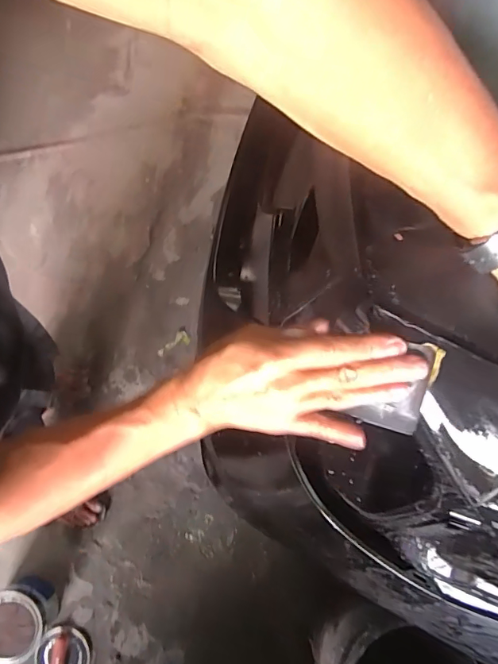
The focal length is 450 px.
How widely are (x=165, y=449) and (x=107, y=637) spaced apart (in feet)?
3.39

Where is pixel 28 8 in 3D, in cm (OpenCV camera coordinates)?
(-85.0, -118.7, 177.8)

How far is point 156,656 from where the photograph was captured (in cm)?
102.9

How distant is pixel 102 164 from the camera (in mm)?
1670

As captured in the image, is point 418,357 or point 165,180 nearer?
point 418,357

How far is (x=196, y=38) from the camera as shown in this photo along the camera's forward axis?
23.1cm

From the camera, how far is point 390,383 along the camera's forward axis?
345mm

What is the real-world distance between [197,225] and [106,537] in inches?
40.01

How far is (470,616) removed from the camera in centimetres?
49.1

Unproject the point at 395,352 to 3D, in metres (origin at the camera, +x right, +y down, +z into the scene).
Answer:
(0.099, 0.020, 0.342)

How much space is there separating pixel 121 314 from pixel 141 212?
35.5cm

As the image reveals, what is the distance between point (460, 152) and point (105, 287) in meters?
1.36

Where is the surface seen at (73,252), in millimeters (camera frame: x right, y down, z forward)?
(-630, -266, 1549)

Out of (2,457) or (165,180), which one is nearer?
(2,457)

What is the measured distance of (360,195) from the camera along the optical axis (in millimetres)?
364

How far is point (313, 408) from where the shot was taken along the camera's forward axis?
0.36 metres

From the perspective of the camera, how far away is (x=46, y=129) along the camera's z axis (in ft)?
5.66

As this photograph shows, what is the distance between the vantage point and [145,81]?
1.83 metres

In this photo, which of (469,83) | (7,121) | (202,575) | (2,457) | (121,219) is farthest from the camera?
(7,121)

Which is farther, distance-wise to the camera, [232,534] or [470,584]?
[232,534]

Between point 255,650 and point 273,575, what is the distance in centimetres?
20.0

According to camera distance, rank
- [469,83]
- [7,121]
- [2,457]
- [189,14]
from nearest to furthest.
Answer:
[189,14] → [469,83] → [2,457] → [7,121]

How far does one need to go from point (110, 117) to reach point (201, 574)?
1631mm
